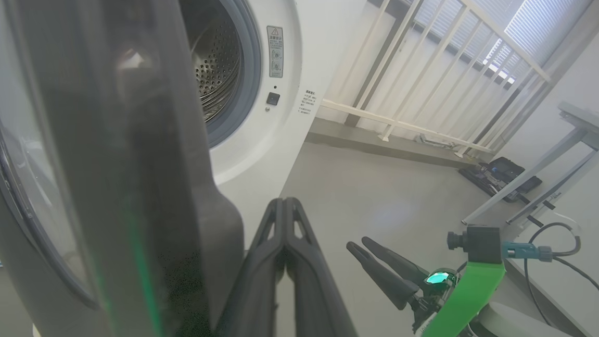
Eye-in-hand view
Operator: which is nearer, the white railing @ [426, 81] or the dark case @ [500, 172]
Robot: white railing
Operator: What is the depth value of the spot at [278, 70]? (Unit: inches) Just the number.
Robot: 16.7
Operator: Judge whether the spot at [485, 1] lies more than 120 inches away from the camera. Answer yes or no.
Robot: No.
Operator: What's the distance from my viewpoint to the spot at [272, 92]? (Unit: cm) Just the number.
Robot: 44.8
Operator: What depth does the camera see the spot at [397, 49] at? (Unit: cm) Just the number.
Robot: 137.8
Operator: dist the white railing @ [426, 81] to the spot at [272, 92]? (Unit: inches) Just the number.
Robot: 55.6
